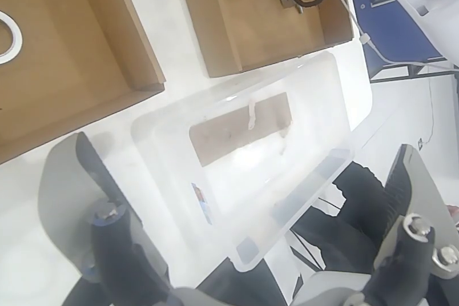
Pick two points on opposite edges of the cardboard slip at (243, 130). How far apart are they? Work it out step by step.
Real span ≈ 6.0 cm
Edges: (235, 109), (249, 144)
Apparent span = sqrt((249 - 235)^2 + (144 - 109)^2) = 38 px
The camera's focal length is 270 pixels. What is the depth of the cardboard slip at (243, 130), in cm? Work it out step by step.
Depth = focal length * real span / apparent span = 270 * 6.0 / 38 = 42.6 cm
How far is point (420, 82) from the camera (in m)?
3.255
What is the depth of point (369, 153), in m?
2.313
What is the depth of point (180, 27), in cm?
36.3
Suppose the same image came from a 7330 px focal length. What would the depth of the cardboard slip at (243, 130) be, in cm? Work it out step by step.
Depth = focal length * real span / apparent span = 7330 * 6.0 / 38 = 1157.4 cm
